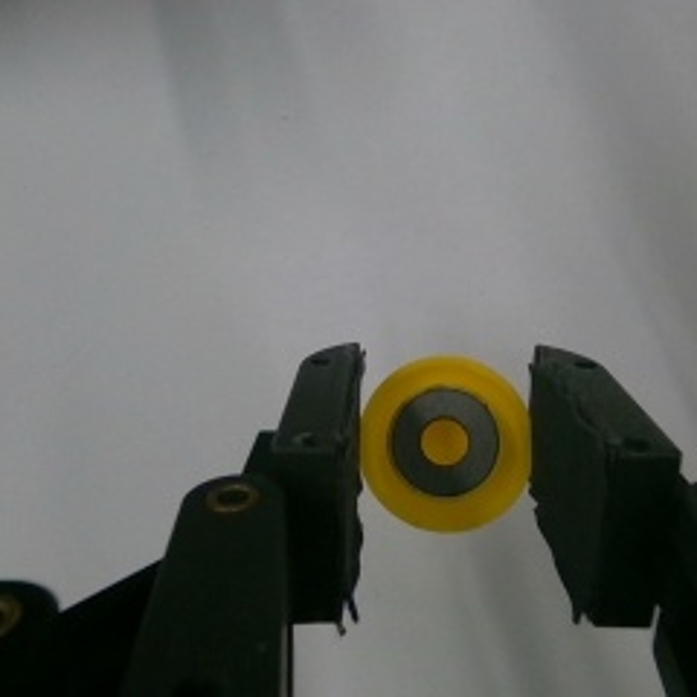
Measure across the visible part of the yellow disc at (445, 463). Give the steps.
Actual span ~ 2.3 cm
Opposite edges: (445, 358), (445, 530)
Apparent span = 530 - 358 = 172 px
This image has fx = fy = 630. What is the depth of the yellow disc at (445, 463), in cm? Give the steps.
Distance = focal length * actual span / apparent span = 630 * 2.3 / 172 = 8.4 cm
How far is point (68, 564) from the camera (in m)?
0.159
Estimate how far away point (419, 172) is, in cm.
18.6
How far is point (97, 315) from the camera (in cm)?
18.1
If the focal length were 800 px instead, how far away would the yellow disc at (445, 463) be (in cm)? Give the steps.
Distance = focal length * actual span / apparent span = 800 * 2.3 / 172 = 10.7 cm
